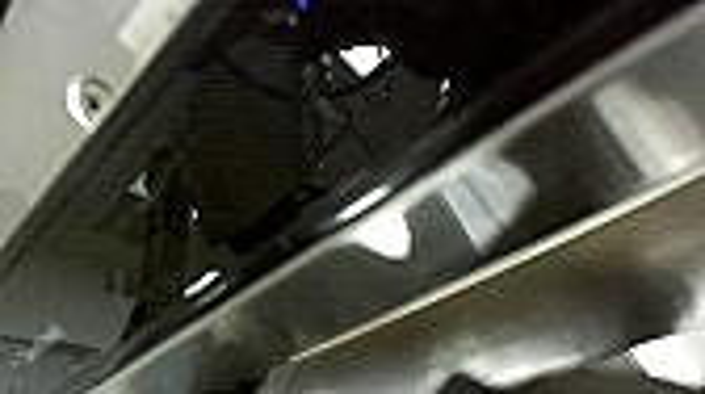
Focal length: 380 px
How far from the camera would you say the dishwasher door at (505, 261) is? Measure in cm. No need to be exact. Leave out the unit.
12
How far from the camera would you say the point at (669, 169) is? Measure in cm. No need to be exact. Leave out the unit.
10
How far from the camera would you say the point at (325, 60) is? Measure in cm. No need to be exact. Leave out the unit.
10
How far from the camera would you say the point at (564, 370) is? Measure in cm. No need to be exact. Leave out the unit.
12
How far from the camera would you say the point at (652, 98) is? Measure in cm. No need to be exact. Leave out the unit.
9
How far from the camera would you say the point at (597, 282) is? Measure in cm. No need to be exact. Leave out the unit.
11
